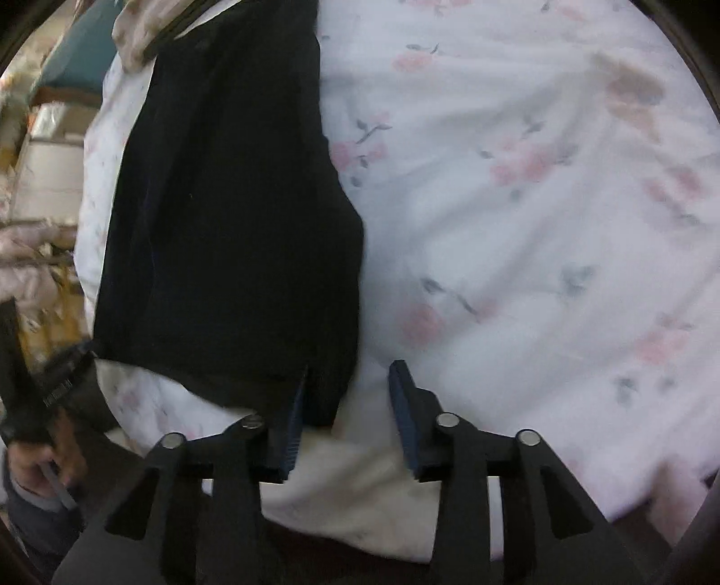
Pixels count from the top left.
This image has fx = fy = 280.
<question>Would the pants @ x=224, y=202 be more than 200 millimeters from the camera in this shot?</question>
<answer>no</answer>
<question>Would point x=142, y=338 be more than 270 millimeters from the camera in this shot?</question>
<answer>no</answer>
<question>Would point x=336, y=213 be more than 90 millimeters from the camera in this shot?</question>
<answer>yes</answer>
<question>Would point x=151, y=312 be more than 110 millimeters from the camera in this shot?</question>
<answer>yes</answer>
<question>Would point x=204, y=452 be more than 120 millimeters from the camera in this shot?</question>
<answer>no</answer>
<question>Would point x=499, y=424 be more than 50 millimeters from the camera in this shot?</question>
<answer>yes</answer>
